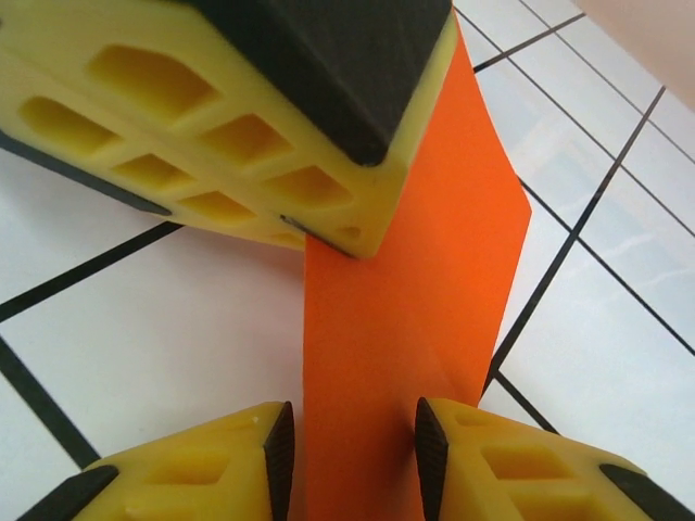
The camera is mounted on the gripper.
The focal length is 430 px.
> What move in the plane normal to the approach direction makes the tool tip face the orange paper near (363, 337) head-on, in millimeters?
right: 1 mm / up: 17 mm
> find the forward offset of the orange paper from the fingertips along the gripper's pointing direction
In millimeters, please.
approx. 9 mm
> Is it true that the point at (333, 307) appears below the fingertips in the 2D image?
no
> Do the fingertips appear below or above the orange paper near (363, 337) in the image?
below
